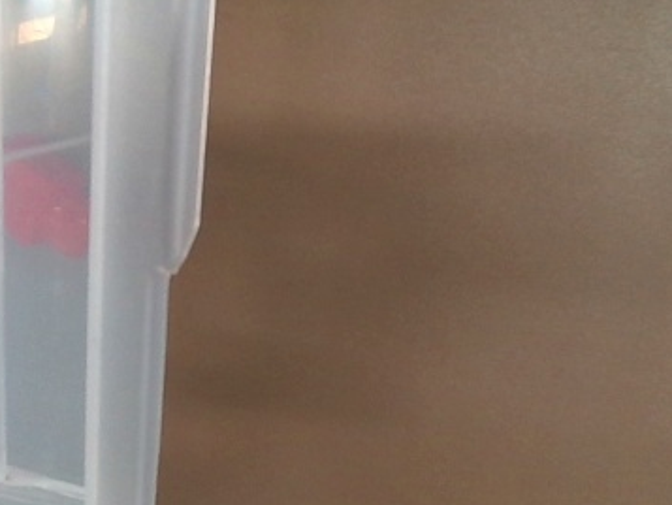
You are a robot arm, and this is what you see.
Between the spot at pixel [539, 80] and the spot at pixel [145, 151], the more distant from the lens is the spot at pixel [539, 80].
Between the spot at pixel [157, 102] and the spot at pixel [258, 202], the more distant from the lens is the spot at pixel [258, 202].
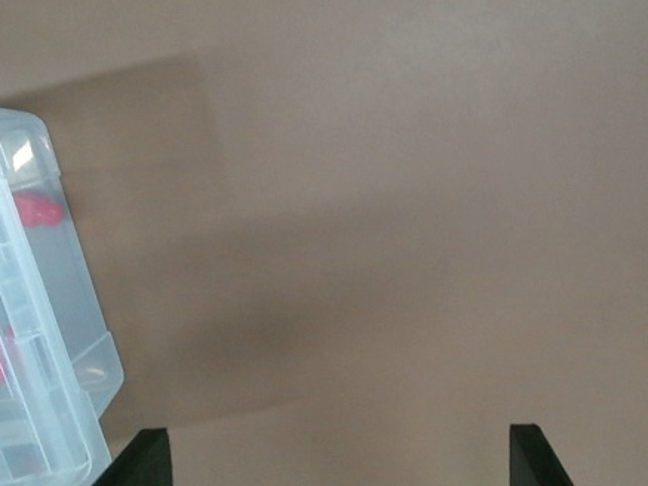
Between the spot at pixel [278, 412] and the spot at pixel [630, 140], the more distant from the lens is the spot at pixel [278, 412].
